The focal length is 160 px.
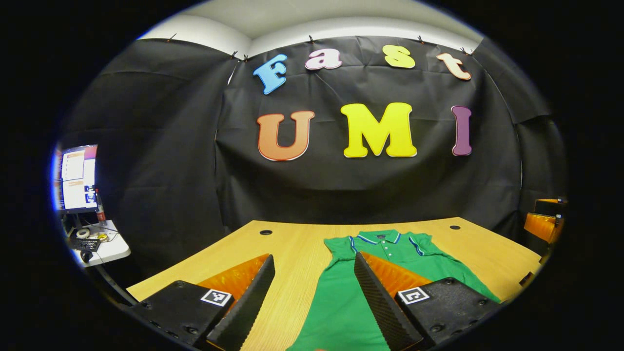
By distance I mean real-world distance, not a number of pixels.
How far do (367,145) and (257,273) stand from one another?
0.67 metres

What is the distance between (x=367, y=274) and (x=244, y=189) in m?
0.81

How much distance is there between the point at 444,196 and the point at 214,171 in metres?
1.29

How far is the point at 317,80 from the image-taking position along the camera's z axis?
665mm

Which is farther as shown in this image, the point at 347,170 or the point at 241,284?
the point at 347,170

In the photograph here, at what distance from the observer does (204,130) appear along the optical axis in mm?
679

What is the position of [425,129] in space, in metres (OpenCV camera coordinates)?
(0.545, -0.264, 0.576)

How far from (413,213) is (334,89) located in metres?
0.80

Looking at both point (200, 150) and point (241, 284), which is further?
point (200, 150)

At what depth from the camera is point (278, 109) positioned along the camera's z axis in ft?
2.35

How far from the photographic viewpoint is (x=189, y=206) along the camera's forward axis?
616 millimetres

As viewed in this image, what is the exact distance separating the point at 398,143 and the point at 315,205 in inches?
20.08

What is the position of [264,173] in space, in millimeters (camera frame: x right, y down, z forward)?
(-236, -24, 746)

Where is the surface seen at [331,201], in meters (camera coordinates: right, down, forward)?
(0.090, 0.127, 0.713)

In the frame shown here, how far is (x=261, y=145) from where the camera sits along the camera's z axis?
73.1 cm

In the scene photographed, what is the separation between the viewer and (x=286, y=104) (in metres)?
0.71

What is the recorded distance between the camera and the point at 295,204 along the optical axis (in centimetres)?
75.0

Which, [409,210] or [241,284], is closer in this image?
[241,284]

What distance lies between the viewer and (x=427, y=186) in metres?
0.62

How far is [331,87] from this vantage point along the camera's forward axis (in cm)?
64.9

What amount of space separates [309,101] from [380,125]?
36.4cm
